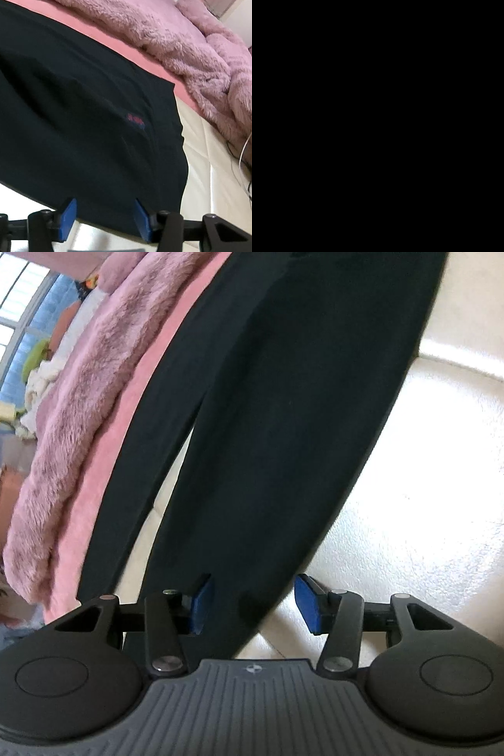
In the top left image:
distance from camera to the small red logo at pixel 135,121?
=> The camera is 30.7 centimetres from the small red logo at pixel 135,121.
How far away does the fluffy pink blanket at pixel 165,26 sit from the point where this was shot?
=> Somewhere near 51.4 centimetres.
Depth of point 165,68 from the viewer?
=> That's 52.8 centimetres.
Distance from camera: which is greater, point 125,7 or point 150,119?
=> Point 125,7 is the more distant one.
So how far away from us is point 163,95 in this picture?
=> Somewhere near 42.0 centimetres.
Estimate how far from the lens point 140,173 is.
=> Approximately 26.3 centimetres.
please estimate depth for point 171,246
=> Roughly 6.3 centimetres from the viewpoint.
